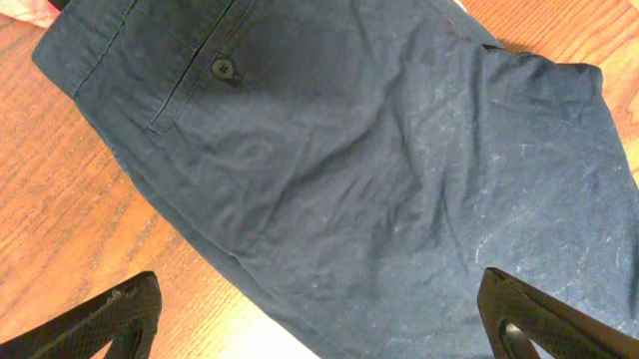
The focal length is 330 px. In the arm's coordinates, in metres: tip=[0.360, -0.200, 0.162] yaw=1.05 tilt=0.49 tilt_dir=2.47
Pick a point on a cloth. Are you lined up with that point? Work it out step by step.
Cloth: at (371, 158)
Spot straight below the gripper: (301, 234)
Offset right in the image ~ 0.053 m
Offset up in the image ~ 0.059 m
Image right, in the arm's axes = (cos(yaw), sin(yaw)) = (cos(1.05), sin(1.05)) = (0.498, 0.867)
Image up, in the arm's axes = (-sin(yaw), cos(yaw)) = (-0.867, 0.498)
Move = offset right * image right + offset up * image up = 0.053 * (0.498, 0.867) + 0.059 * (-0.867, 0.498) = (-0.025, 0.075) m
New position = tip + move = (0.360, -0.200) + (-0.025, 0.075) = (0.335, -0.125) m
Length of the move = sqrt((-0.025)**2 + 0.075**2) = 0.079 m
Lined up (within 0.02 m)? 0.079 >= 0.02, so no
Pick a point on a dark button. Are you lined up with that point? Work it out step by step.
Dark button: at (223, 65)
Spot straight below the gripper: (301, 234)
Offset right in the image ~ -0.059 m
Offset up in the image ~ 0.124 m
Image right, in the arm's axes = (cos(yaw), sin(yaw)) = (cos(1.05), sin(1.05)) = (0.498, 0.867)
Image up, in the arm's axes = (-sin(yaw), cos(yaw)) = (-0.867, 0.498)
Move = offset right * image right + offset up * image up = -0.059 * (0.498, 0.867) + 0.124 * (-0.867, 0.498) = (-0.137, 0.011) m
New position = tip + move = (0.360, -0.200) + (-0.137, 0.011) = (0.223, -0.189) m
Length of the move = sqrt((-0.137)**2 + 0.011**2) = 0.137 m
Lined up (within 0.02 m)? 0.137 >= 0.02, so no
